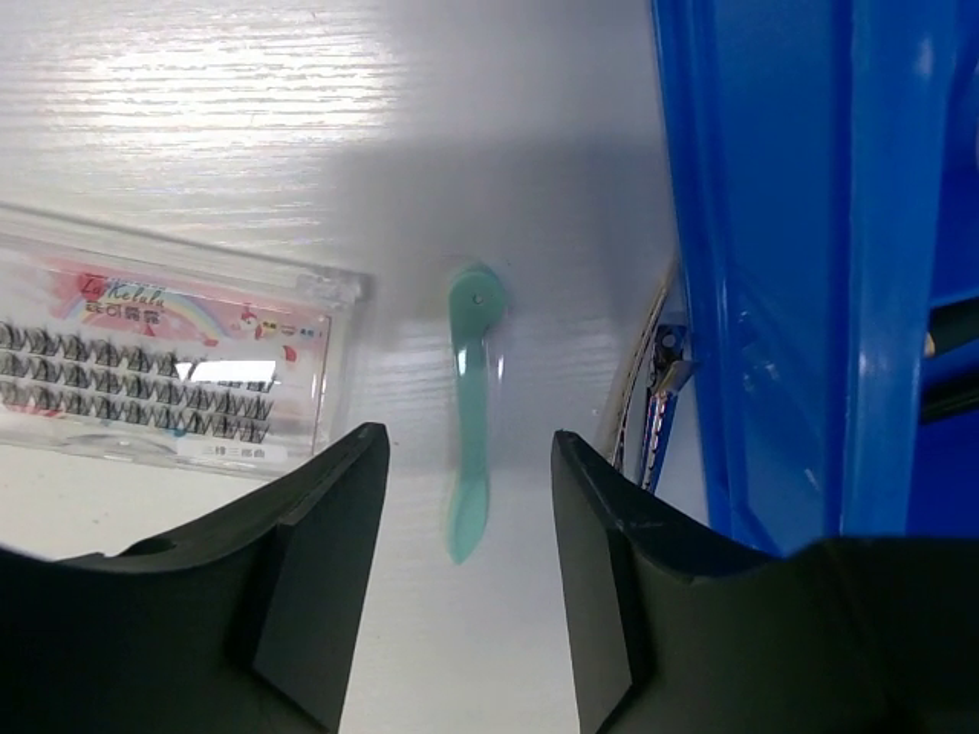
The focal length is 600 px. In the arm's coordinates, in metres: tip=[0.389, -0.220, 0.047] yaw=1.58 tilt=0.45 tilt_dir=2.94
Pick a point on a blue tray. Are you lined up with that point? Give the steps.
Blue tray: at (796, 230)
Where the gripper would land: (459, 384)
Error right in the image ≈ 0.055 m
Error up in the image ≈ 0.059 m
Image right, in the arm's axes = (cos(yaw), sin(yaw)) = (cos(1.58), sin(1.58)) = (-0.009, 1.000)
Image up, in the arm's axes = (-sin(yaw), cos(yaw)) = (-1.000, -0.009)
Move = error right × image right + error up × image up = 0.055 × (-0.009, 1.000) + 0.059 × (-1.000, -0.009) = (-0.059, 0.054) m
Target = tip + move = (0.389, -0.220) + (-0.059, 0.054) = (0.330, -0.166) m
Distance to move = √((-0.059)² + 0.054²) = 0.080 m
Lined up (within 0.02 m)? 0.080 ≥ 0.02, so no
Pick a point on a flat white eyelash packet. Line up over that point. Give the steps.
Flat white eyelash packet: at (161, 360)
Where the gripper would land: (459, 384)
Error right in the image ≈ -0.083 m
Error up in the image ≈ 0.011 m
Image right, in the arm's axes = (cos(yaw), sin(yaw)) = (cos(1.58), sin(1.58)) = (-0.009, 1.000)
Image up, in the arm's axes = (-sin(yaw), cos(yaw)) = (-1.000, -0.009)
Move = error right × image right + error up × image up = -0.083 × (-0.009, 1.000) + 0.011 × (-1.000, -0.009) = (-0.010, -0.083) m
Target = tip + move = (0.389, -0.220) + (-0.010, -0.083) = (0.379, -0.303) m
Distance to move = √((-0.010)² + (-0.083)²) = 0.084 m
Lined up already (within 0.02 m)? 0.084 ≥ 0.02, so no
